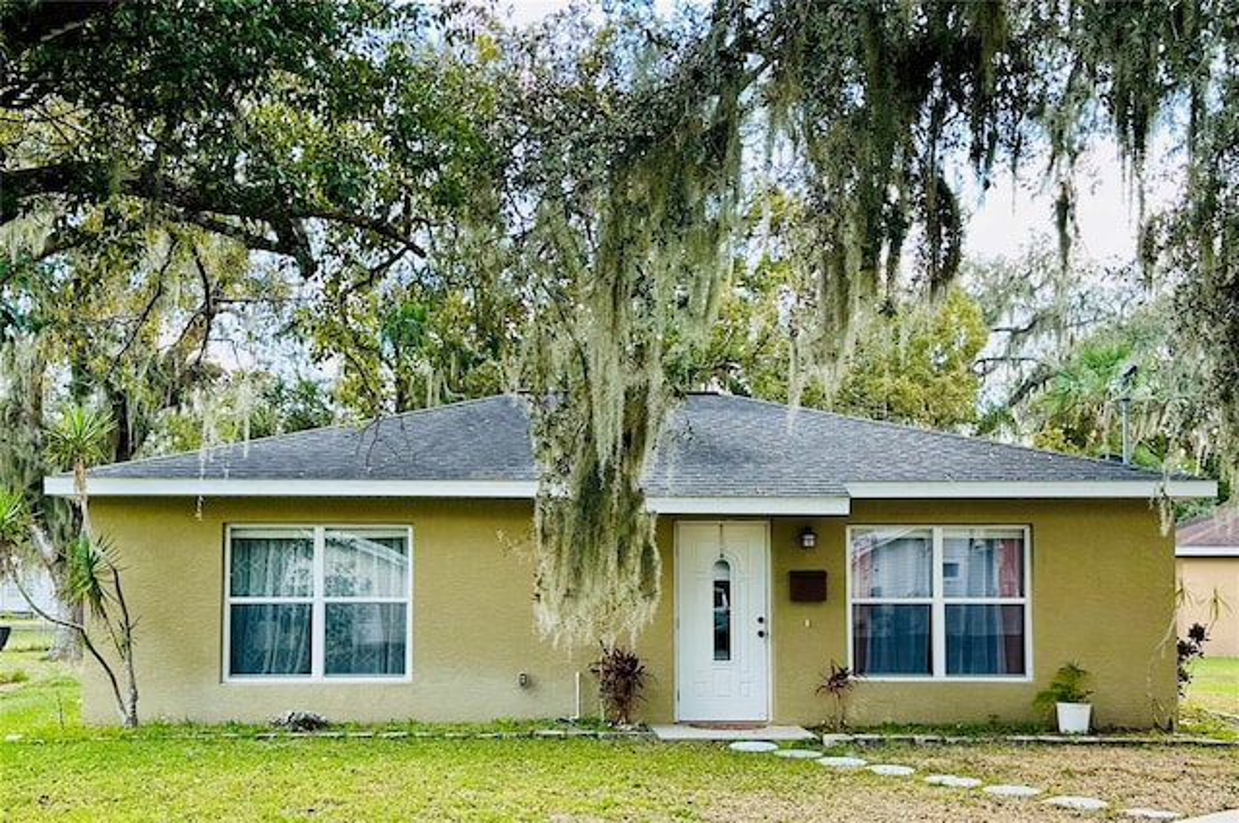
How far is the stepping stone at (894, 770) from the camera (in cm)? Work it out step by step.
Opposite edges: (869, 768), (914, 771)
Actual span ~ 30.0 cm
Apparent span = sqrt((914 - 869)**2 + (771 - 768)**2) = 45 px
Focal length ~ 1350 px
Depth = focal length * actual span / apparent span = 1350 * 30.0 / 45 = 900.0 cm
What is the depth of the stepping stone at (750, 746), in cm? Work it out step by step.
Opposite edges: (728, 746), (778, 746)
Actual span ~ 37.4 cm
Apparent span = 778 - 728 = 50 px
Depth = focal length * actual span / apparent span = 1350 * 37.4 / 50 = 1009.8 cm
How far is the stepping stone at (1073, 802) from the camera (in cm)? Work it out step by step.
Opposite edges: (1046, 801), (1107, 803)
Actual span ~ 35.6 cm
Apparent span = sqrt((1107 - 1046)**2 + (803 - 801)**2) = 61 px
Depth = focal length * actual span / apparent span = 1350 * 35.6 / 61 = 787.9 cm
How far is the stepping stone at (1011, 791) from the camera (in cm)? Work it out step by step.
Opposite edges: (982, 789), (1041, 792)
Actual span ~ 35.7 cm
Apparent span = sqrt((1041 - 982)**2 + (792 - 789)**2) = 59 px
Depth = focal length * actual span / apparent span = 1350 * 35.7 / 59 = 816.9 cm
